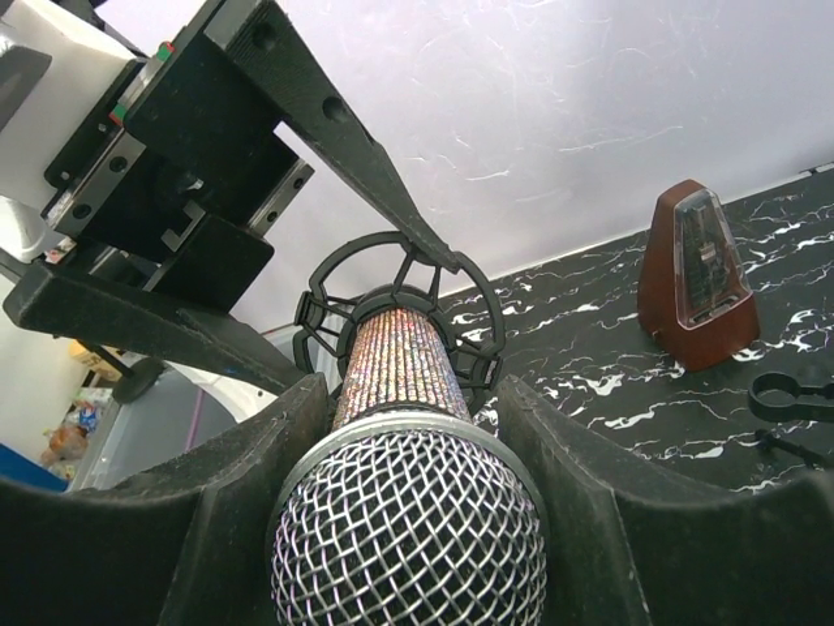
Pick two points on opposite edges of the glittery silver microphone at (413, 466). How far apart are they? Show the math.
Actual size ≈ 4.4 cm
Endpoints: (296, 466), (523, 466)
Size in the image = 523 − 296 = 227 px
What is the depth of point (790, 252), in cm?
61.4
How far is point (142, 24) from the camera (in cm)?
59.3
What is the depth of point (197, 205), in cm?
20.3
